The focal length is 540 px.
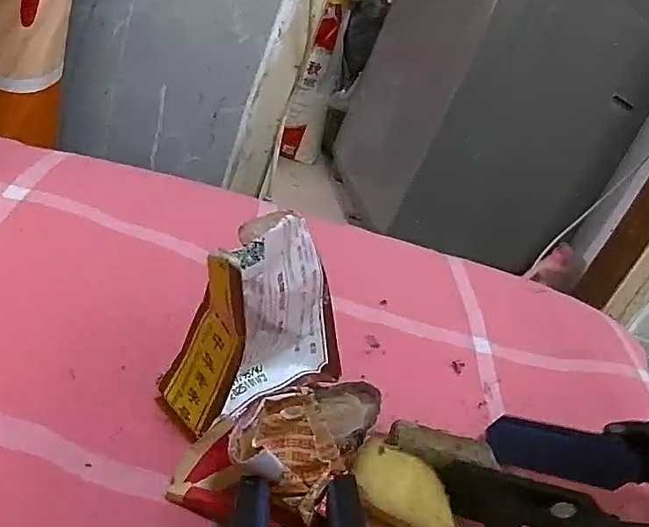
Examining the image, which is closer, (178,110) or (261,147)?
(178,110)

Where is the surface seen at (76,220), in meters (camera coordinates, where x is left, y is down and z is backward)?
(0.094, -0.019, -0.192)

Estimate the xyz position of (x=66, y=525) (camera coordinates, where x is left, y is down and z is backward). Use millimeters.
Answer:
(60, 59, -103)

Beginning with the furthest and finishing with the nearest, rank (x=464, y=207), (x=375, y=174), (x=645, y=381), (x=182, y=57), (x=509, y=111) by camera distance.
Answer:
(x=375, y=174)
(x=464, y=207)
(x=509, y=111)
(x=182, y=57)
(x=645, y=381)

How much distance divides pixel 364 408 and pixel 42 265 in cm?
11.6

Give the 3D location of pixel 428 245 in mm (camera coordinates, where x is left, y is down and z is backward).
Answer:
(-230, -43, -1181)

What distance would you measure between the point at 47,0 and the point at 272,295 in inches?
14.31

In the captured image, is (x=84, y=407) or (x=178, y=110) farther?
(x=178, y=110)

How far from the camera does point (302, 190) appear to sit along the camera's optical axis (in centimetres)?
141.9

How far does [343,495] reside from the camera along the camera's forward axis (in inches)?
3.93

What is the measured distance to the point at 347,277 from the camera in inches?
9.37

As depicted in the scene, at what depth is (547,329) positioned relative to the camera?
0.860ft

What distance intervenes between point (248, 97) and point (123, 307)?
0.47 metres

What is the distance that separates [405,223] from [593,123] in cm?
47.6

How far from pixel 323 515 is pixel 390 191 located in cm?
107.7

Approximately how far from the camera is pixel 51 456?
116 mm

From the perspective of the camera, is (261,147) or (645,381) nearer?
(645,381)

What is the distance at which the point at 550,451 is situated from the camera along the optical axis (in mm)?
159

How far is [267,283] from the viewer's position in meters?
0.12

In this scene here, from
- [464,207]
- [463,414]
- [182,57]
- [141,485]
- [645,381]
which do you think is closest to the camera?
[141,485]

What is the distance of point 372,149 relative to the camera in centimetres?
127.8

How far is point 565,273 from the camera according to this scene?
3.730 feet

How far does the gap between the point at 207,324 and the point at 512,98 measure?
1008 mm
